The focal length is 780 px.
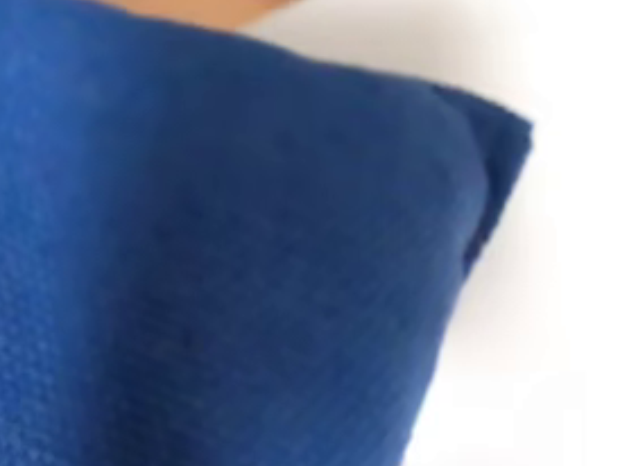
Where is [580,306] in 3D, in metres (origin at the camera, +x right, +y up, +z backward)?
(0.032, -0.009, -0.101)

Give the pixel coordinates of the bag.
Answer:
[109,270]

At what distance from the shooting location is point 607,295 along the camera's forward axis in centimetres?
10.2

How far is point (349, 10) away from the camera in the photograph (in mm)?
105

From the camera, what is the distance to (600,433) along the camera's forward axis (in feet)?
0.325

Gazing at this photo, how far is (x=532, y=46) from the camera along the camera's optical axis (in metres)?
0.107

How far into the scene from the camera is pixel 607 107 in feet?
0.349

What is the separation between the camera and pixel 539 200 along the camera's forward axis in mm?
103

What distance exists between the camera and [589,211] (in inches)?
4.08

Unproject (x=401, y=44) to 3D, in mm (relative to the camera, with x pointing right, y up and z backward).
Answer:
(12, 25, -104)

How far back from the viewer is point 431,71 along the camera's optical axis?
10.4 cm
